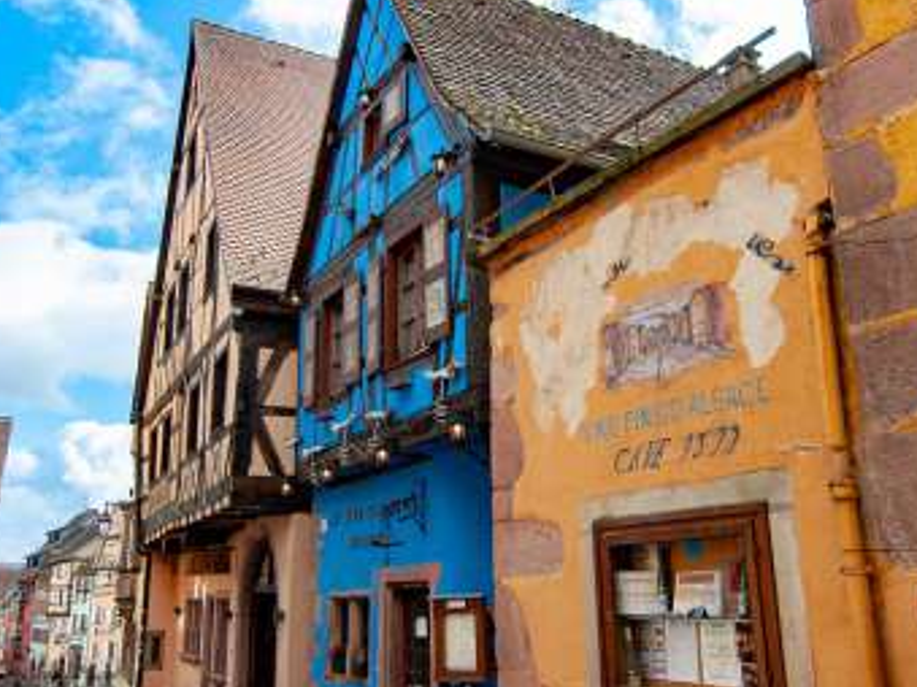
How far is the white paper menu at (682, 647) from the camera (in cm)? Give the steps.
Endpoints: (680, 619), (683, 683)
Actual size ≈ 32.4 cm
Size in pixels = sqrt((683 - 680)^2 + (683 - 619)^2) = 64 px
Focal length ≈ 900 px
Distance from the camera = focal length * actual size / size in pixels = 900 * 32.4 / 64 = 455.6 cm
